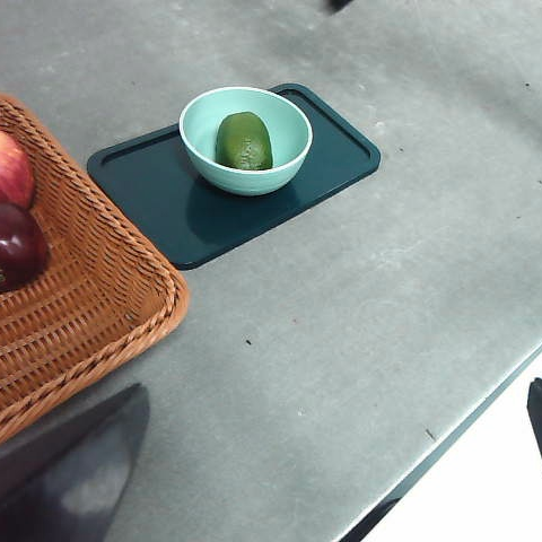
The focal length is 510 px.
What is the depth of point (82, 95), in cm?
54.9
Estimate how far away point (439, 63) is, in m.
0.71
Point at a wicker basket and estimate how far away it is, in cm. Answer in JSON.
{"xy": [110, 296], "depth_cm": 40.3}
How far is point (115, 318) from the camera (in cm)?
39.4
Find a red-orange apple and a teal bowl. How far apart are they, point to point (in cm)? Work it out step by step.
Red-orange apple: pixel (1, 180), depth ≈ 38.6 cm
Teal bowl: pixel (202, 115), depth ≈ 49.7 cm
Difference across the image ≈ 14.6 cm
Depth difference = 49.7 − 38.6 = 11.1 cm
Straight-line distance = √(difference across the image² + depth difference²) = √(14.6² + 11.1²) = 18.3 cm
